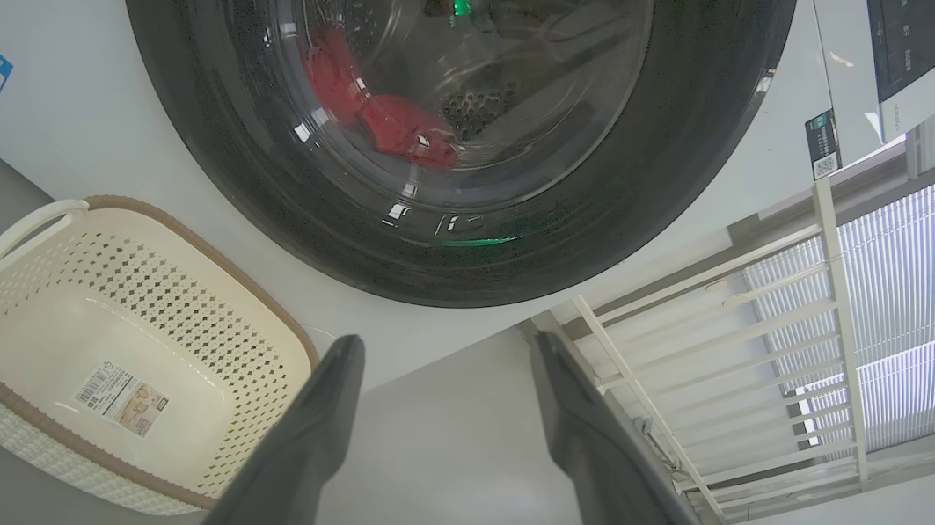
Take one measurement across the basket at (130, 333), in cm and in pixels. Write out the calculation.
True size ≈ 23.4 cm
Opposite edges: (35, 465), (200, 239)
Size in pixels = √((200 − 35)² + (465 − 239)²) = 280 px
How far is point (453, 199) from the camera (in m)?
0.447
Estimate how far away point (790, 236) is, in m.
1.463
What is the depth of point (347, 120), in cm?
43.7
